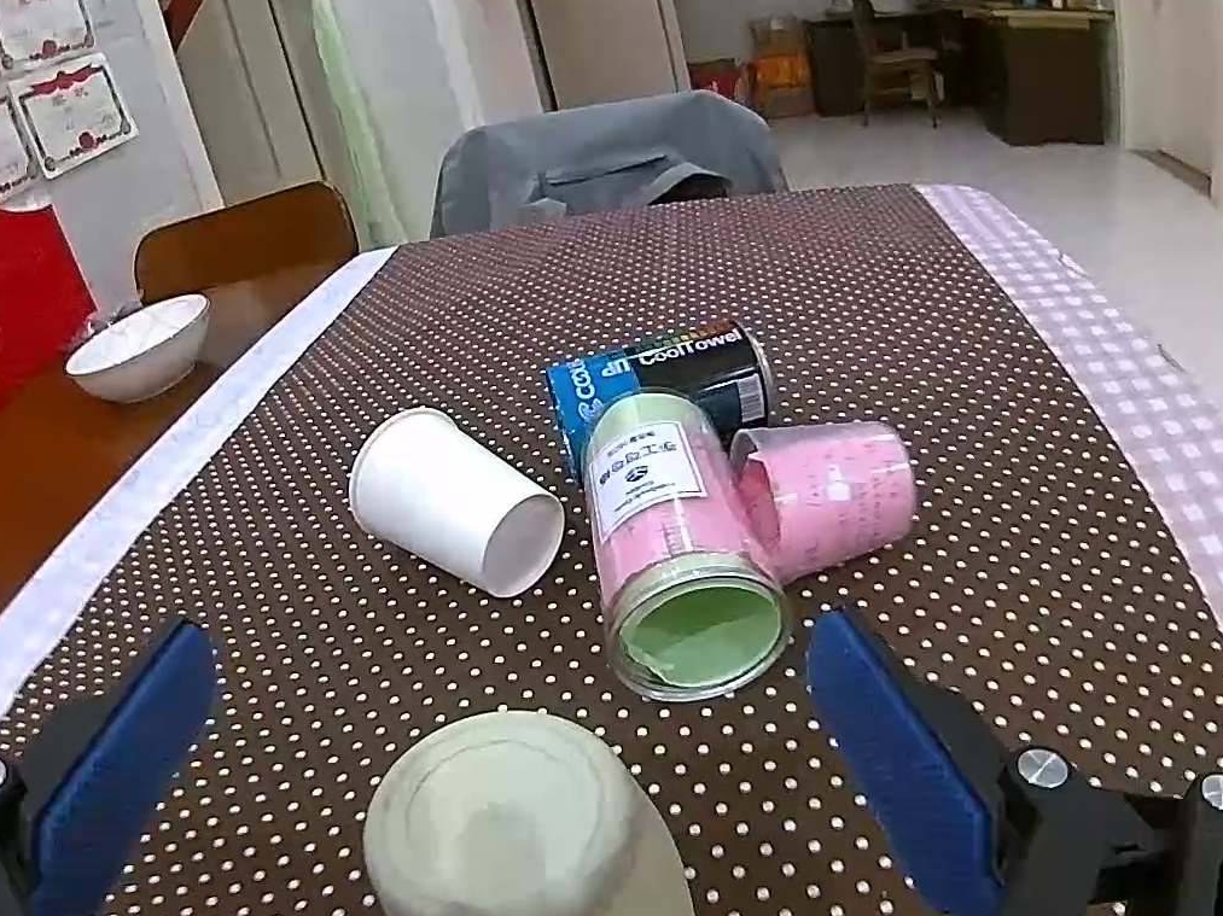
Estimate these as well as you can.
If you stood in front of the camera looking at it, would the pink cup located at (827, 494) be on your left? yes
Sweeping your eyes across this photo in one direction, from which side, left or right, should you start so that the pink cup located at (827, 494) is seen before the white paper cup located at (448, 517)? right
